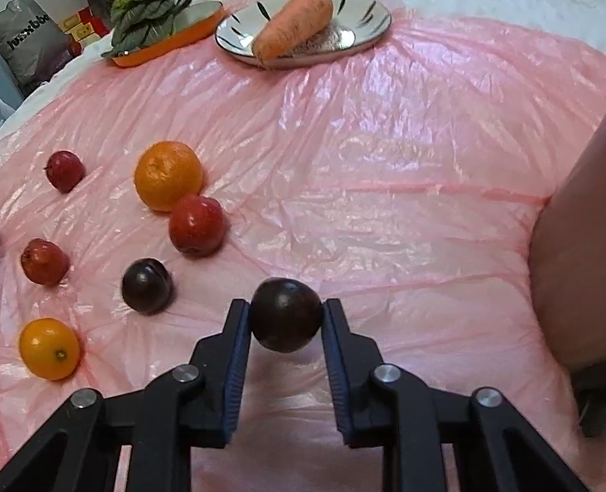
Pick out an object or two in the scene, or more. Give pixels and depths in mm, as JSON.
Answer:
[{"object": "dark plum", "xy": [286, 314], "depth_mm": 112}]

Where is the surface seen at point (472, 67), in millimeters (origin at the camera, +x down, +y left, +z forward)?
(-142, -142, 227)

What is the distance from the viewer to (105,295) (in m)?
0.174

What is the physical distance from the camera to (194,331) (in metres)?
0.153

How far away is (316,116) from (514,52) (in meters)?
0.208

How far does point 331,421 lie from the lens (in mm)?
122

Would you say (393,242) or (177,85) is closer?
(393,242)

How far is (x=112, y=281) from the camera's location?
179 mm

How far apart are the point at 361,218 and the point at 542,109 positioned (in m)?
0.175

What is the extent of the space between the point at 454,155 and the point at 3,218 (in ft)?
1.179

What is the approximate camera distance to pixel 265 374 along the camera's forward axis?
5.44 inches

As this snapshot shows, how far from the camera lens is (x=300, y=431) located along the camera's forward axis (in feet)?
0.397

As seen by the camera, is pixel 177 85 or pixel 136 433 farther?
pixel 177 85

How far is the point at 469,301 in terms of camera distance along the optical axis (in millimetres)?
144

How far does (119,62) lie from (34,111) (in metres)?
0.145

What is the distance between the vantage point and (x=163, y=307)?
0.163 metres

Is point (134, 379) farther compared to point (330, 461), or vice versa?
point (134, 379)

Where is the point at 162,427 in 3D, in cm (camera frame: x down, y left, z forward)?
(3.9, 2.9, 6.0)
